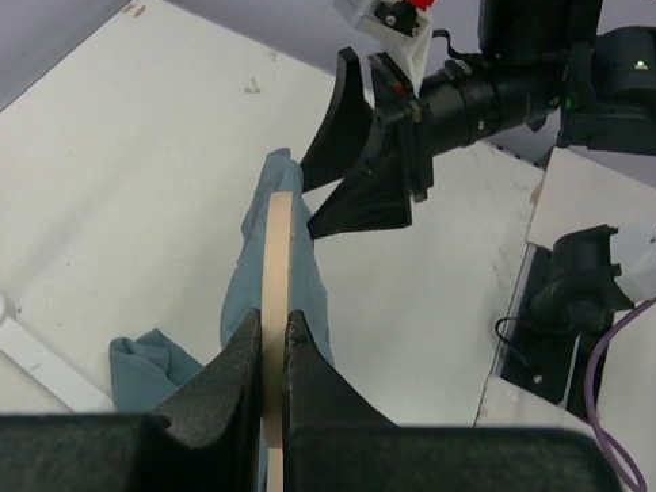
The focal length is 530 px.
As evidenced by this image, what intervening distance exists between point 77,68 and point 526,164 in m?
0.67

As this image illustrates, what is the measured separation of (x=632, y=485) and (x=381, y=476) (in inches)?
25.90

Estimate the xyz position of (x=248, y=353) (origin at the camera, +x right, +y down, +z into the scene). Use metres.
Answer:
(-0.017, 0.023, 0.114)

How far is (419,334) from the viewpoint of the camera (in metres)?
0.62

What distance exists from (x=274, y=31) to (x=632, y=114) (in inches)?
25.39

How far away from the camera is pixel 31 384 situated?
1.682 feet

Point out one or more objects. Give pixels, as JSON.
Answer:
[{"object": "shirt", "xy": [313, 304]}, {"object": "hanger", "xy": [281, 250]}]

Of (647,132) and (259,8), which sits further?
(259,8)

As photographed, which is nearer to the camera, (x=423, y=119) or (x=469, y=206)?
(x=423, y=119)

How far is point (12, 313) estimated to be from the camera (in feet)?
1.76

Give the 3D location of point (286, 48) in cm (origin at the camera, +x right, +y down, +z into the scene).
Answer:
(-6.9, -32.8, 87.8)

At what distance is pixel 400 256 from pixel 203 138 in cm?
30.9

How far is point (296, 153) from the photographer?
73.2 cm

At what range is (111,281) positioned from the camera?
0.59 meters

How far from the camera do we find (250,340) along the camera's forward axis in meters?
0.12

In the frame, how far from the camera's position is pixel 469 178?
0.77m

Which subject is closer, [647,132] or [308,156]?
[647,132]

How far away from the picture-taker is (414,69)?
1.111 ft
